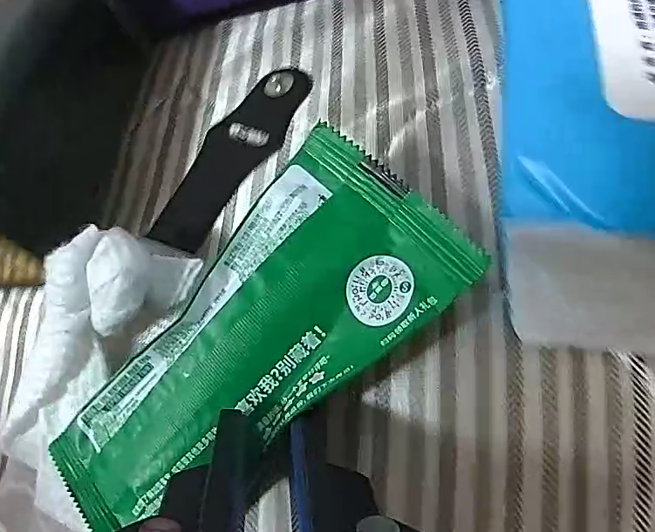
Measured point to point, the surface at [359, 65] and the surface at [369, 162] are 2.6 inches apart.
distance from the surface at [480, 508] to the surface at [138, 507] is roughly 3.3 inches
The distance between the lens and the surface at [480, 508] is 4.3 inches.
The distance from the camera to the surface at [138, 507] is 4.7 inches.
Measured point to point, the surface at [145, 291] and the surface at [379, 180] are 2.6 inches apart.
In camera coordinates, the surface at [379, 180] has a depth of 4.8 inches.
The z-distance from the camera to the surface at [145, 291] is 5.3 inches.
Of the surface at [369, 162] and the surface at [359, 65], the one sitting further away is the surface at [359, 65].
